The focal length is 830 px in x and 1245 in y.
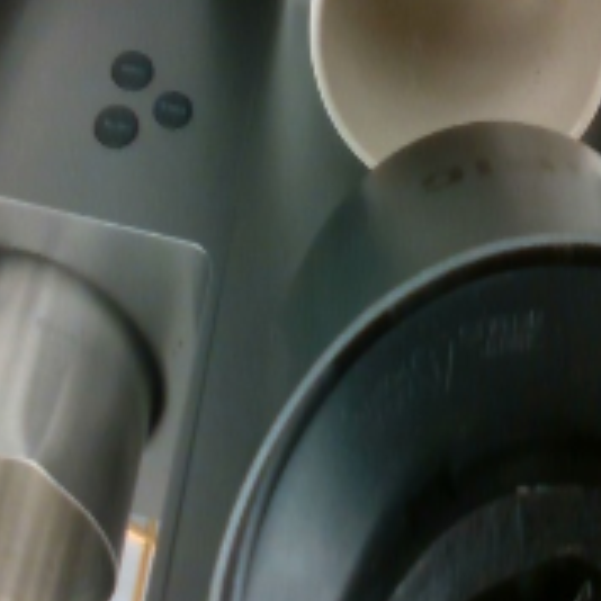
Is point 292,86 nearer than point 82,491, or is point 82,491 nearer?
point 82,491

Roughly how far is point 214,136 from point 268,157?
2.2 cm

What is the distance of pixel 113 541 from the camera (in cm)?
30.4

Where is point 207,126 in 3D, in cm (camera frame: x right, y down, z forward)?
(-3.6, -4.4, 31.7)

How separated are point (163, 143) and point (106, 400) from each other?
0.067 meters

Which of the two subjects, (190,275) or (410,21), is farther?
(410,21)

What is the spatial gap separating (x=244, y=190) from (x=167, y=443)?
9.5 cm

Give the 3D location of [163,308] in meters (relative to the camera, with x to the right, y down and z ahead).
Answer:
(-0.051, 0.002, 0.311)

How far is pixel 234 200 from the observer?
30.1 centimetres

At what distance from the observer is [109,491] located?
304 mm

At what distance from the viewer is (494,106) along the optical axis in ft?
0.987

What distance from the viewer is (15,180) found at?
0.977 feet

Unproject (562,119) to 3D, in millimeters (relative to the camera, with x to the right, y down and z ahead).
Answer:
(87, -40, 274)

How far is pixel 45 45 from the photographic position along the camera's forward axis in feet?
1.088

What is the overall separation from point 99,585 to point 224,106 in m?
0.137

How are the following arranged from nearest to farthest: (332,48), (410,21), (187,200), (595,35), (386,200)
(386,200) → (595,35) → (332,48) → (187,200) → (410,21)

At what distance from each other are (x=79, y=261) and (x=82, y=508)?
59 mm

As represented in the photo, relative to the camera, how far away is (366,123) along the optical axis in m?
0.293

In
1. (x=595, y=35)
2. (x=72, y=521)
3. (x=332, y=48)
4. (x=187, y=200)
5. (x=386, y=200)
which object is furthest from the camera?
(x=72, y=521)

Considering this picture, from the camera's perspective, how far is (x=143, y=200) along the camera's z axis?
0.298 metres

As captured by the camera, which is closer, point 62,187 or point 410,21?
point 62,187

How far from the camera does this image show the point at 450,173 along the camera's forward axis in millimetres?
152

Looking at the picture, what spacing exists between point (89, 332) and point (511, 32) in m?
0.176
